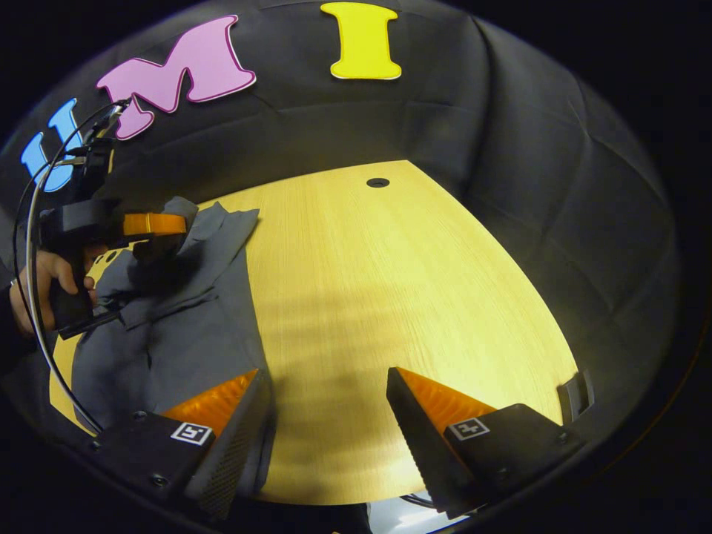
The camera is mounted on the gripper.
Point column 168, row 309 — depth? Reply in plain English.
The range from the camera to point column 168, row 309 is 291mm.
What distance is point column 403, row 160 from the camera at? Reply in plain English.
The estimated depth of point column 403, row 160 from the camera is 653mm.
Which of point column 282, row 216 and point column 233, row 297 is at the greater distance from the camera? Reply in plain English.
Depth comparison of point column 282, row 216 and point column 233, row 297: the farther is point column 282, row 216.
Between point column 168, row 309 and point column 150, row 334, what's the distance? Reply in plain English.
The distance from point column 168, row 309 to point column 150, row 334 is 64mm.
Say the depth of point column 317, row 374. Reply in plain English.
Along the camera's viewing axis, point column 317, row 374 is 239mm out.
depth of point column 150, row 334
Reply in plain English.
Looking through the camera, point column 150, row 334 is about 266mm away.
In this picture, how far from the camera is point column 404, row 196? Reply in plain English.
Seen from the camera, point column 404, row 196 lies at a depth of 494mm.
